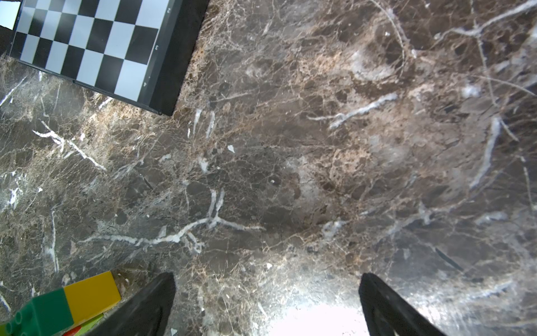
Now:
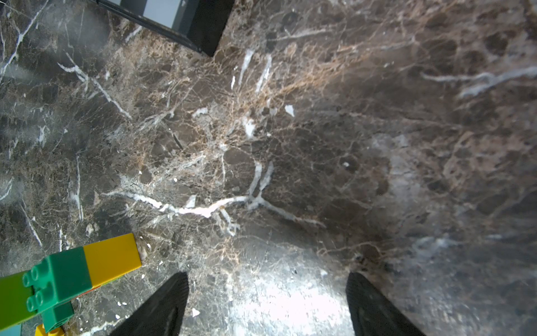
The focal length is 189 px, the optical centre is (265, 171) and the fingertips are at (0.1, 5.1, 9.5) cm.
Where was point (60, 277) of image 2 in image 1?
[43, 318]
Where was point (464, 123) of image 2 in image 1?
[335, 144]
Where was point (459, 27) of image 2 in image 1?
[322, 87]
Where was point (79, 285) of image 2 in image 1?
[62, 323]
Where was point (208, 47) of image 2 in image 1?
[167, 109]
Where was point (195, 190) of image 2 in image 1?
[166, 221]
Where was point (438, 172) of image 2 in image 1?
[327, 177]
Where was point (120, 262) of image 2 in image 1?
[101, 297]
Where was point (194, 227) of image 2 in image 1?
[167, 253]
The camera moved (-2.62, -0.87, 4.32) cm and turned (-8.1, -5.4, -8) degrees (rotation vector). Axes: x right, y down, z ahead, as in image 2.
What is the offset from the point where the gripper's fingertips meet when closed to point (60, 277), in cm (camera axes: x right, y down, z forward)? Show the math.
Match in image 1: (43, 318)
Lens distortion: small, but non-square pixels can throw off triangulation
Depth by eye ~ 13.3 cm
Right of the camera ~ -14.5 cm
Down from the camera ~ 6.9 cm
Offset = (right, down, depth) - fingertips = (-14.5, 6.9, 13.3) - (0.1, 5.1, 9.5) = (-14.6, 1.8, 3.8) cm
Between the fingers? no
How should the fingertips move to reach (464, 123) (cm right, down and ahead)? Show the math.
Match in image 1: (335, 144)
Lens distortion: small
Corrected for the turn = (335, 144) rotated by (8.1, 5.4, 8) degrees = (364, 126)
Disparity in x = 364 - 464 = -100 px
Pixels from centre = 364 - 265 = 99 px
Depth = (focal length * move right - pixels from centre * move ahead) / disparity = (189 * (-2.62) - 99 * 4.32) / (-100) = (-495.18 - 427.68) / (-100) = -922.86 / (-100) = 9.2 cm
Right of the camera ~ 9.8 cm
Down from the camera ~ -2.2 cm
Offset = (right, down, depth) - fingertips = (9.8, -2.2, 9.2) - (0.1, 5.1, 9.5) = (9.7, -7.3, -0.3) cm
Between the fingers? no
